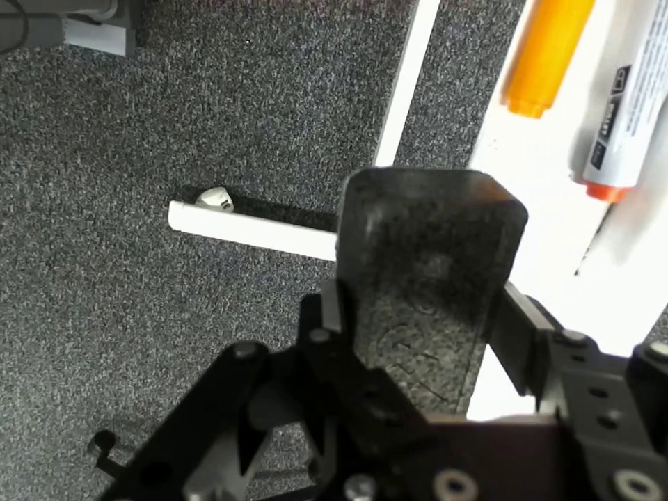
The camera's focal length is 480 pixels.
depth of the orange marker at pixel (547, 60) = 6.5 inches
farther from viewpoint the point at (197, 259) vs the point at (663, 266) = the point at (197, 259)
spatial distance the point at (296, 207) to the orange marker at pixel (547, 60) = 34.9 inches
